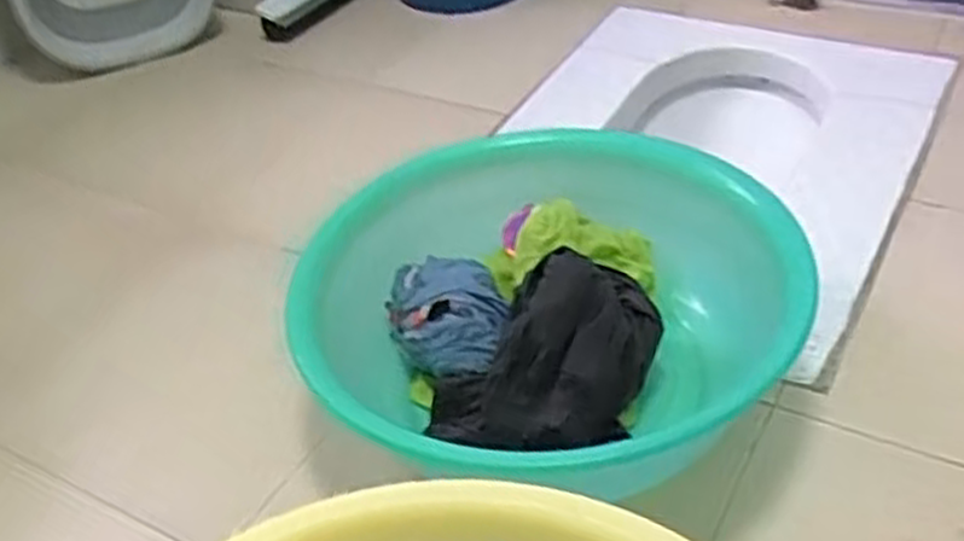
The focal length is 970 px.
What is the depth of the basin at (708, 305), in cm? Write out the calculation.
Edge pixels: (285, 312), (816, 312)
True size ~ 40.1 cm
Size in pixels = 816 - 285 = 531 px
Distance = focal length * true size / size in pixels = 970 * 40.1 / 531 = 73.3 cm
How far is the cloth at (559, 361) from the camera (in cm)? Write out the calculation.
Edge pixels: (436, 384), (644, 383)
True size ~ 15.1 cm
Size in pixels = sqrt((644 - 436)**2 + (384 - 383)**2) = 208 px
Distance = focal length * true size / size in pixels = 970 * 15.1 / 208 = 70.4 cm
